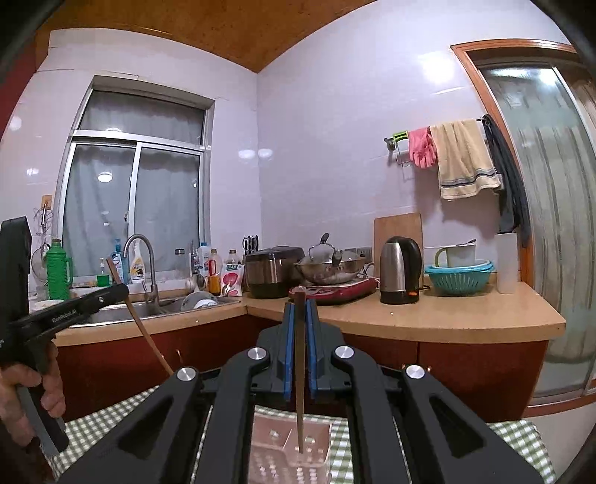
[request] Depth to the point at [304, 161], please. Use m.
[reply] 1.478m
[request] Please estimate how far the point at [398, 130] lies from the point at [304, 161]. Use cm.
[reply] 67.4cm
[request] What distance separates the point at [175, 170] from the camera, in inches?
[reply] 58.9in
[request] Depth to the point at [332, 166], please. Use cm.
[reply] 133.0cm
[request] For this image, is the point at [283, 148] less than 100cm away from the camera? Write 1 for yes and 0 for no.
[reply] 0
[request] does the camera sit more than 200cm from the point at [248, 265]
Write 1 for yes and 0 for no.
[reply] 0
